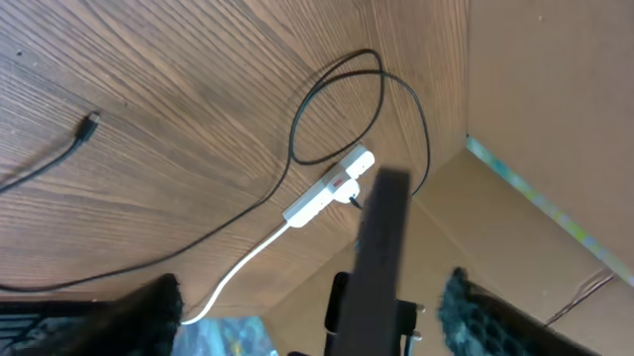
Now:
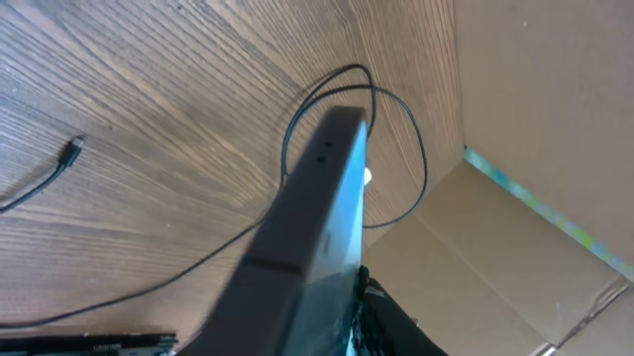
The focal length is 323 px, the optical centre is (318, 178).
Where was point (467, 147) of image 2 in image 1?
[469, 136]
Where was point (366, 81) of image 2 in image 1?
[376, 66]
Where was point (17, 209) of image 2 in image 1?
[35, 180]
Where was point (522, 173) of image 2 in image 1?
[522, 164]
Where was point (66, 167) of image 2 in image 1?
[83, 142]
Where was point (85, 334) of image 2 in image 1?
[94, 300]
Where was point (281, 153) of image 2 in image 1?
[289, 135]
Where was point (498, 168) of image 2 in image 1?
[498, 158]
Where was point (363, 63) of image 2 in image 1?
[374, 49]
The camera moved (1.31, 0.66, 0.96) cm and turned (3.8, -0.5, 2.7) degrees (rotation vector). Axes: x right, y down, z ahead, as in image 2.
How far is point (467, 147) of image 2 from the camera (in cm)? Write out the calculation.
Match in image 1: (469, 136)
Lens distortion: small
With the camera's turn undone = (469, 136) rotated by (-3.8, 0.5, -2.7) degrees = (470, 150)
Shift in x = 470 - 467 = 3 px, too small to triangulate
Estimated depth ≈ 86.6 cm
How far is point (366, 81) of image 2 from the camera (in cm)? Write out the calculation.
Match in image 1: (376, 66)
Lens distortion: small
With the camera's turn undone = (376, 66) rotated by (-3.8, 0.5, -2.7) degrees = (373, 87)
Shift in x = 373 - 366 = 7 px, too small to triangulate
Estimated depth ≈ 48.0 cm
